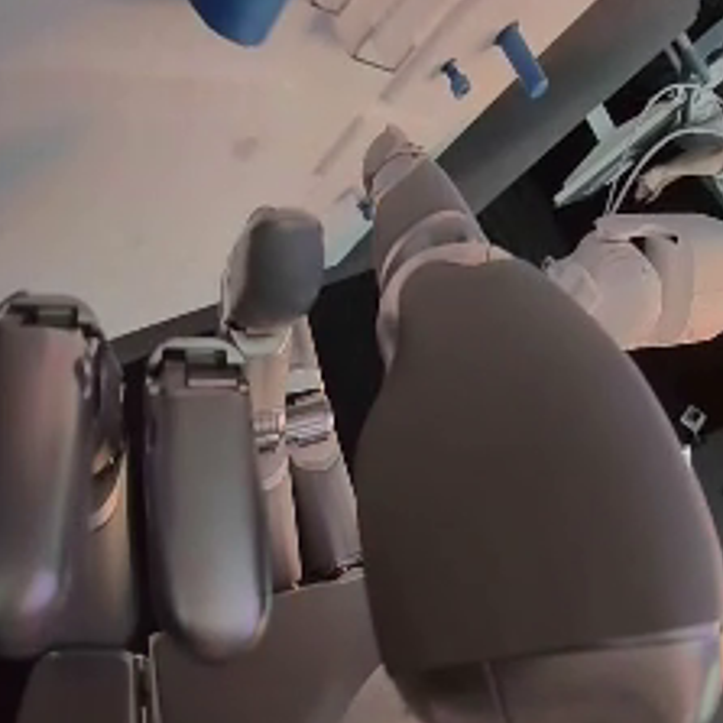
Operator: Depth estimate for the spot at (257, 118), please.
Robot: Approximately 21.2 centimeters.
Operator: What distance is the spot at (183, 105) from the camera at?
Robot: Approximately 17.1 centimeters.
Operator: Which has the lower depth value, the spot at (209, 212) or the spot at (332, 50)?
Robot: The spot at (332, 50).
